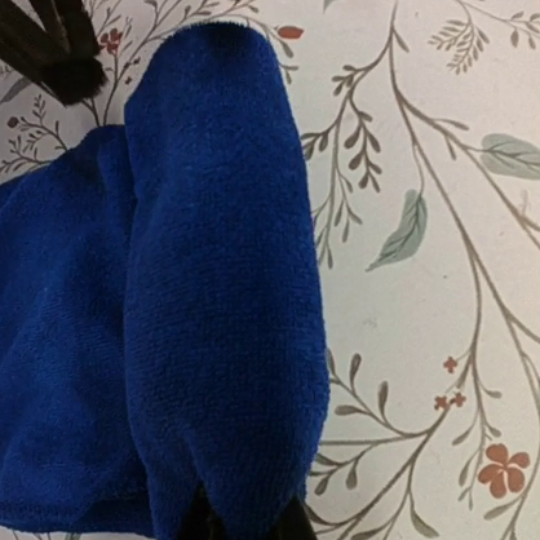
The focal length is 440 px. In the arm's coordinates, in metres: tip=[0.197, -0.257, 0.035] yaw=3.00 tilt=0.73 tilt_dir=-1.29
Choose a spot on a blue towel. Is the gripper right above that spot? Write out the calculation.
Blue towel: at (177, 261)
Where the gripper would land: (283, 465)
Offset right in the picture ≈ -0.007 m
Offset up in the picture ≈ 0.051 m
Picture right, in the arm's axes = (cos(yaw), sin(yaw)) = (cos(3.00), sin(3.00)) = (-0.990, 0.141)
Picture up, in the arm's axes = (-sin(yaw), cos(yaw)) = (-0.141, -0.990)
Move = offset right × picture right + offset up × picture up = -0.007 × (-0.990, 0.141) + 0.051 × (-0.141, -0.990) = (0.000, -0.051) m
New position = tip + move = (0.197, -0.257) + (0.000, -0.051) = (0.197, -0.308) m
Distance to move = √(0.000² + (-0.051)²) = 0.051 m
Lined up (within 0.02 m)? 0.051 ≥ 0.02, so no
